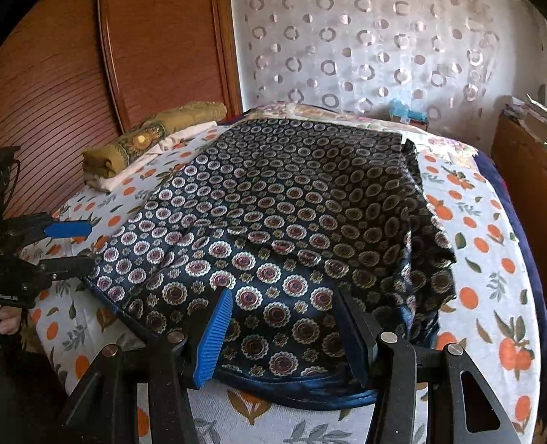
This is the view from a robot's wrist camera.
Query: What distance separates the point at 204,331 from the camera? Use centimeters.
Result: The depth is 7.9 centimeters.
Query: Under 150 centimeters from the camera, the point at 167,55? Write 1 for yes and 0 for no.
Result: 1
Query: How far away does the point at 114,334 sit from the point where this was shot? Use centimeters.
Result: Looks like 13.4 centimeters.
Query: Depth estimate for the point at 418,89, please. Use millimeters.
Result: Somewhere near 1428 millimeters.
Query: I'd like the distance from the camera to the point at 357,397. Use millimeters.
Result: Around 96 millimeters.
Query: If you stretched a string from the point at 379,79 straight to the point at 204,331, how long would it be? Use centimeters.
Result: Straight line: 203.7 centimeters.
